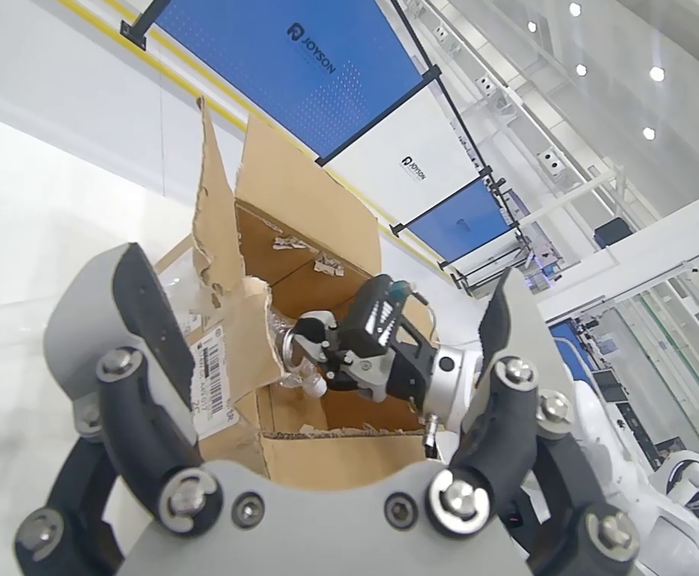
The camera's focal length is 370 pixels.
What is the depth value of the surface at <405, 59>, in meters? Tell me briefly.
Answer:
About 2.23 m.
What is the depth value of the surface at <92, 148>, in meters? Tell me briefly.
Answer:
About 1.20 m.
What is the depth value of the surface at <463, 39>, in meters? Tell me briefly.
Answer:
About 5.88 m.
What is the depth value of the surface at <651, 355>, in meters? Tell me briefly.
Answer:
About 6.17 m.
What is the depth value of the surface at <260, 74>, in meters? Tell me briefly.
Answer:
About 2.06 m.
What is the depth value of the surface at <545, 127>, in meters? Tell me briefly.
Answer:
About 6.04 m.
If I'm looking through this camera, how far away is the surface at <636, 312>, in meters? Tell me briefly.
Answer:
About 6.35 m.
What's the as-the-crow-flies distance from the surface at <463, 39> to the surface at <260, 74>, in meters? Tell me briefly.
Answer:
5.42 m or so.
